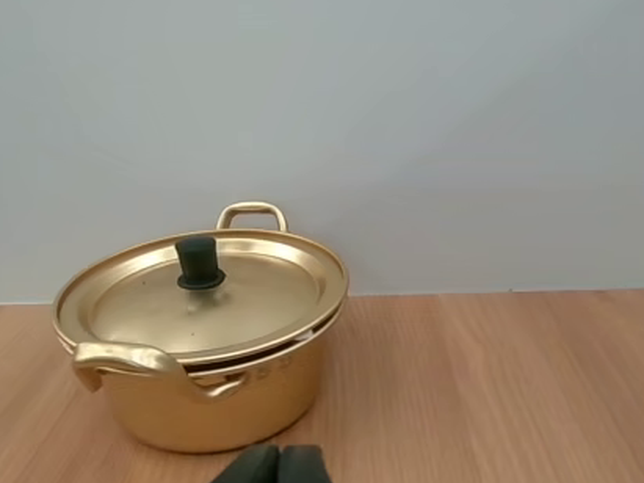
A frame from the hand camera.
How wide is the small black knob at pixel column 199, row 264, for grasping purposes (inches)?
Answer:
0.9 in.
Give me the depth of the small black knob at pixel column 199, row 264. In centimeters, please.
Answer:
34.6 cm.
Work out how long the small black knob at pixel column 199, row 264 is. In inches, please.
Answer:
1.2 in.
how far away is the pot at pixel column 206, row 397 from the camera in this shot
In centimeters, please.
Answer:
29.9 cm.
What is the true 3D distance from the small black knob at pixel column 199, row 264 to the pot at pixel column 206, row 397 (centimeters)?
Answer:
8.5 cm.
